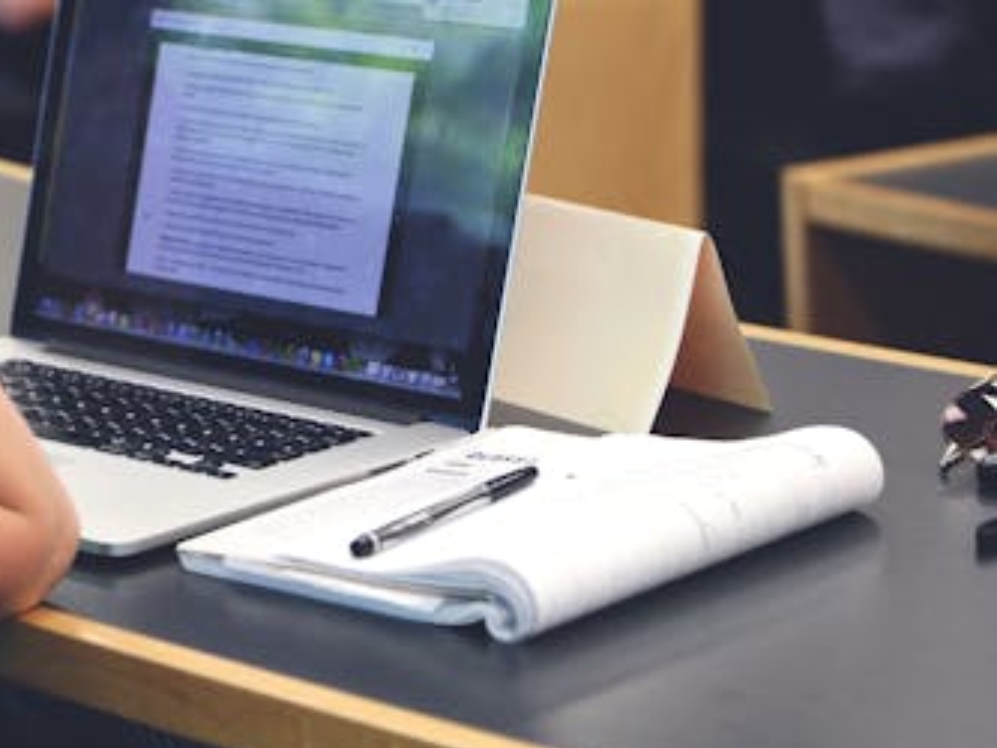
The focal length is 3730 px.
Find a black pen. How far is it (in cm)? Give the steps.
Position in the image: (441, 510)
Opposite edges: (351, 549), (537, 468)
Apparent size = sqrt((537 - 351)**2 + (549 - 468)**2) = 203 px
Actual size ~ 9.9 cm
Distance = focal length * actual size / apparent size = 3730 * 9.9 / 203 = 181.9 cm
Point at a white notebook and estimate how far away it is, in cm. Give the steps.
Position in the image: (549, 522)
Opposite edges: (190, 569), (878, 474)
Apparent size = sqrt((878 - 190)**2 + (569 - 474)**2) = 695 px
Actual size ~ 34.3 cm
Distance = focal length * actual size / apparent size = 3730 * 34.3 / 695 = 184.1 cm
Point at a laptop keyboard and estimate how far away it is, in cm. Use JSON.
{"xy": [160, 423], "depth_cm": 209.7}
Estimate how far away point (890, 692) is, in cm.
171.9
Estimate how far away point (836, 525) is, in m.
1.941
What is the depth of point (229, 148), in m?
2.197
